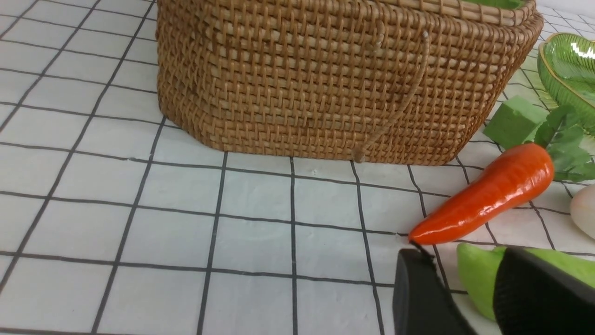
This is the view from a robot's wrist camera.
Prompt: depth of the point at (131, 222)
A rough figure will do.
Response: 24 cm

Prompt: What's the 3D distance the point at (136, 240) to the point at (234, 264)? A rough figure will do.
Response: 5 cm

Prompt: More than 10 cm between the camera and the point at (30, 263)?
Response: yes

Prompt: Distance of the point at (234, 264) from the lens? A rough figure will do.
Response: 23 cm

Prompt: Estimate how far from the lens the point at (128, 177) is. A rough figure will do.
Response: 26 cm

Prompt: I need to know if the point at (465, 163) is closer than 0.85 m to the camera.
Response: yes

